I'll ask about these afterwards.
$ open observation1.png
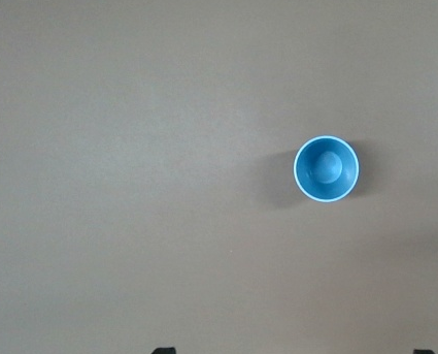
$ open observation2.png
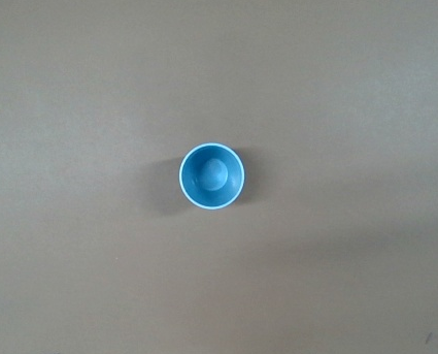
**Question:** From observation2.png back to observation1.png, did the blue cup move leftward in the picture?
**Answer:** no

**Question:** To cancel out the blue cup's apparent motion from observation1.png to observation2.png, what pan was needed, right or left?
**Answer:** left

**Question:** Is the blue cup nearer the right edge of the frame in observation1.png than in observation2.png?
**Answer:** yes

